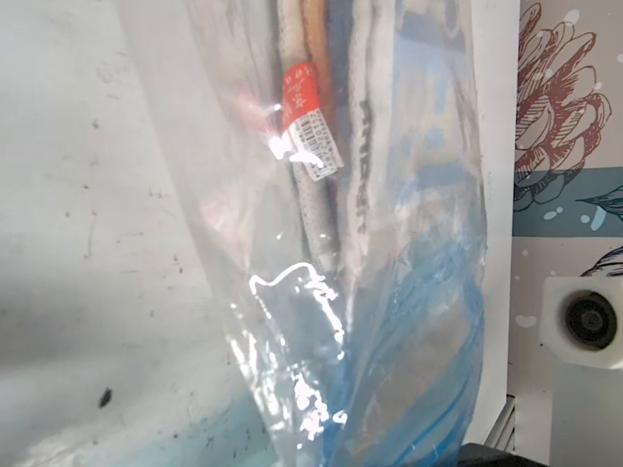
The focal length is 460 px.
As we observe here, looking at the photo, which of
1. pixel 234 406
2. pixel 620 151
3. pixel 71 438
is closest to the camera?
pixel 71 438

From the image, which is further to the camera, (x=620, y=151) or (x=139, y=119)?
(x=620, y=151)

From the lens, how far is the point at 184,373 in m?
0.124

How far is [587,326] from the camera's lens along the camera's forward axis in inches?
7.18

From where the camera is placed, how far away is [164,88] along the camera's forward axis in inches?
4.37

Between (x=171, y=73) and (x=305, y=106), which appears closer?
(x=171, y=73)

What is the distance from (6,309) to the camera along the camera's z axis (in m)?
0.084

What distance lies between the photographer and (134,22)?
0.339 feet

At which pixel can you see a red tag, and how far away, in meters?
[302,100], 0.150 meters

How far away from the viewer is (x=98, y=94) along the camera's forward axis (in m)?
0.097

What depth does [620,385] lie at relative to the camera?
0.569ft

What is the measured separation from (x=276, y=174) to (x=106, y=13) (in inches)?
2.53

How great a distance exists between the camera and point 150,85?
108 millimetres

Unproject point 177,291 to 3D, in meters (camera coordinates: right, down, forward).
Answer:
(-0.036, 0.014, 0.120)

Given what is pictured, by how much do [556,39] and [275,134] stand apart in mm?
644

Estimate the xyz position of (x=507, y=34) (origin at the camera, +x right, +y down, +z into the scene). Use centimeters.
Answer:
(22.3, -21.4, 53.8)

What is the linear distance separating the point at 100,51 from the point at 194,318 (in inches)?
2.65

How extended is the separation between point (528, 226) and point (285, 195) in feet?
1.970
